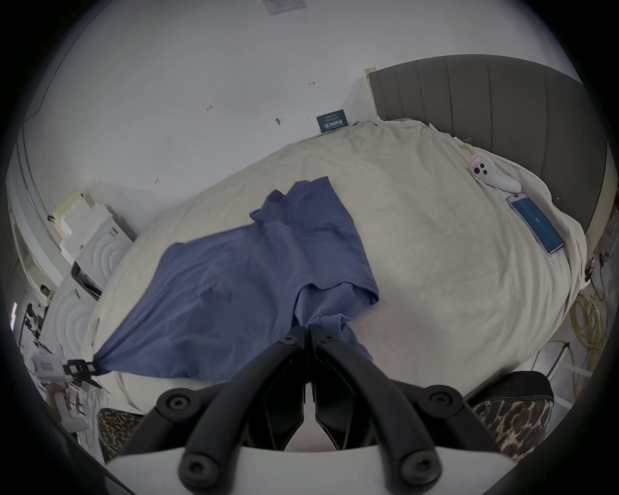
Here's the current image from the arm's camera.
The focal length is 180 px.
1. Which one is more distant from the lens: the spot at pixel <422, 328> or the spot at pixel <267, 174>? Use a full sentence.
Between the spot at pixel <267, 174> and the spot at pixel <422, 328>, the one that lies farther from the camera is the spot at pixel <267, 174>.
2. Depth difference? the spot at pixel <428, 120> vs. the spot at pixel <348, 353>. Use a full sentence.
The camera's distance to the spot at pixel <428, 120> is greater than its distance to the spot at pixel <348, 353> by 15.5 inches.
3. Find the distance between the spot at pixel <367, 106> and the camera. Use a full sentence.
The z-distance from the camera to the spot at pixel <367, 106> is 34.9 inches.
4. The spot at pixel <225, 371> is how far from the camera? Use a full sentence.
Seen from the camera, the spot at pixel <225, 371> lies at a depth of 7.7 inches.
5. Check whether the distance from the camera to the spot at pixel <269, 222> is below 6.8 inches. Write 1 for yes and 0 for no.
0
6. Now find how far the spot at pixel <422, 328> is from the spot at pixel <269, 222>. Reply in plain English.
Straight-line distance, the spot at pixel <269, 222> to the spot at pixel <422, 328>: 12.7 inches.
